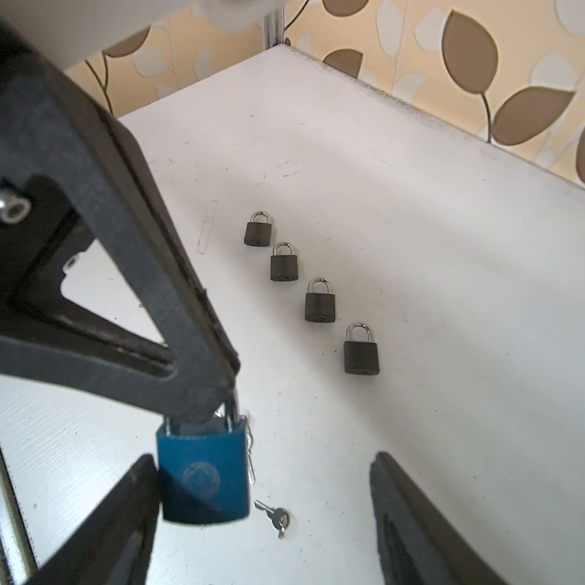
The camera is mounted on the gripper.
Prompt: To make the blue padlock at (203, 452) as far from the camera as the small silver key at (278, 515), which way would the blue padlock at (203, 452) need to move, away from the camera or toward the camera?
Response: away from the camera

Prompt: If this photo were rotated 180 degrees, would the blue padlock at (203, 452) end up left of centre?
Response: no

Prompt: If rows were numbered upward starting from the bottom edge, which of the smallest padlock at (284, 266) or the blue padlock at (203, 452) would be in a lower-numbered row?
Response: the blue padlock

